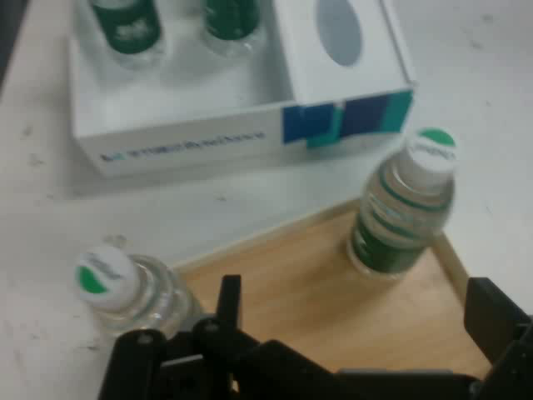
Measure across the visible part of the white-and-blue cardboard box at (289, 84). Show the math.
True size ≈ 30.4 cm
Endpoints: (71, 89), (414, 82)
Size in pixels = sqrt((414 - 71)^2 + (89 - 82)^2) = 343 px
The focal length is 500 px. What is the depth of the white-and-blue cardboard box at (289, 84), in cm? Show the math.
Distance = focal length * true size / size in pixels = 500 * 30.4 / 343 = 44.3 cm
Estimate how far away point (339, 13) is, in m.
0.478
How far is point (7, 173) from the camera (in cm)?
51.2
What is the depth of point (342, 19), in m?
0.476
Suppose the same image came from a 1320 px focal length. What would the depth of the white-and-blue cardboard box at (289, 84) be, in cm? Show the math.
Distance = focal length * true size / size in pixels = 1320 * 30.4 / 343 = 117.0 cm
